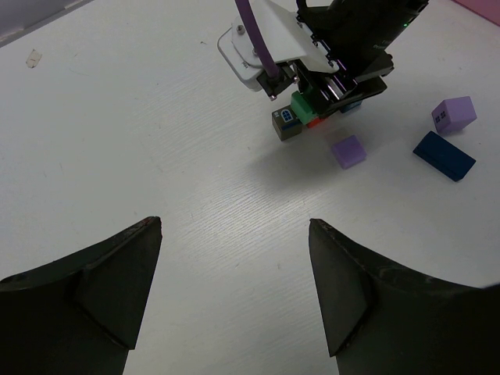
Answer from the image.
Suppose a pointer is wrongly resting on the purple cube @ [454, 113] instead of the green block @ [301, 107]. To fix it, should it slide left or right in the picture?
Left.
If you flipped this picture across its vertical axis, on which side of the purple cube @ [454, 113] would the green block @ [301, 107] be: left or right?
Right.
